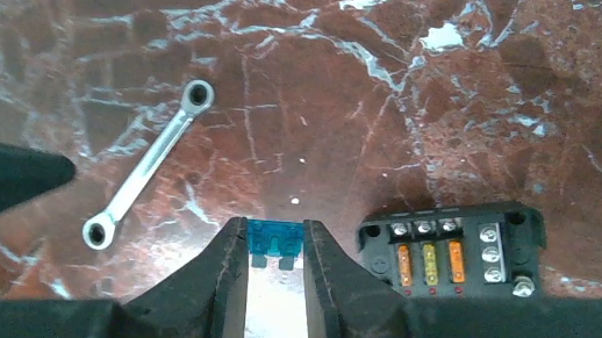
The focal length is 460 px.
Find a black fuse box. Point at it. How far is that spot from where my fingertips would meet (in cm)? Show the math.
Where the fingertips would meet: at (263, 228), depth ≈ 14.9 cm
Black fuse box: at (472, 251), depth ≈ 22.3 cm
Ahead = object depth - fingertip depth = 22.3 - 14.9 = 7.4 cm
Right of the fingertips ≈ 9.9 cm
Down from the fingertips ≈ 2.0 cm
Total distance = sqrt(ahead^2 + right^2 + down^2) = sqrt(7.4^2 + 9.9^2 + 2.0^2) = 12.5 cm
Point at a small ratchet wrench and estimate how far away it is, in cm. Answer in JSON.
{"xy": [98, 232], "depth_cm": 31.4}
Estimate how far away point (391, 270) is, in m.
0.238
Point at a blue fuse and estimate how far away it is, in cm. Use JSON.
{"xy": [271, 238], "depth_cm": 14.4}
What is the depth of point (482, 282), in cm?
22.2
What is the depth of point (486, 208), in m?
0.229
